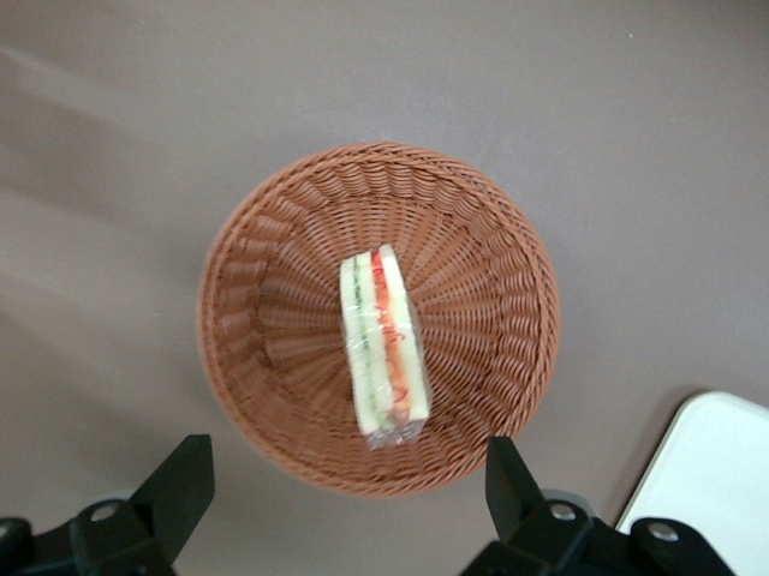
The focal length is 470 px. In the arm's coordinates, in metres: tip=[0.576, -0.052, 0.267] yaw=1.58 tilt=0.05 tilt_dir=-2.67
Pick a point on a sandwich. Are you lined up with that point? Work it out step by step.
Sandwich: pixel (381, 354)
Spot straight below the gripper: (374, 336)
Error right in the picture ≈ 0.005 m
Error up in the picture ≈ -0.011 m
Picture right, in the arm's axes = (cos(yaw), sin(yaw)) = (cos(1.58), sin(1.58)) = (-0.009, 1.000)
Picture up, in the arm's axes = (-sin(yaw), cos(yaw)) = (-1.000, -0.009)
Move = error right × picture right + error up × picture up = 0.005 × (-0.009, 1.000) + (-0.011) × (-1.000, -0.009) = (0.011, 0.005) m
Goal = tip + move = (0.576, -0.052) + (0.011, 0.005) = (0.587, -0.047) m
Distance to move = √(0.011² + 0.005²) = 0.012 m
Lined up (within 0.02 m)? 0.012 < 0.02, so yes
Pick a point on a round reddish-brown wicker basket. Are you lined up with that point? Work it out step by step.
Round reddish-brown wicker basket: pixel (251, 263)
Spot straight below the gripper: (374, 336)
Error right in the picture ≈ -0.108 m
Error up in the picture ≈ 0.051 m
Picture right, in the arm's axes = (cos(yaw), sin(yaw)) = (cos(1.58), sin(1.58)) = (-0.009, 1.000)
Picture up, in the arm's axes = (-sin(yaw), cos(yaw)) = (-1.000, -0.009)
Move = error right × picture right + error up × picture up = -0.108 × (-0.009, 1.000) + 0.051 × (-1.000, -0.009) = (-0.050, -0.108) m
Goal = tip + move = (0.576, -0.052) + (-0.050, -0.108) = (0.526, -0.160) m
Distance to move = √((-0.050)² + (-0.108)²) = 0.119 m
Lined up (within 0.02 m)? 0.119 ≥ 0.02, so no
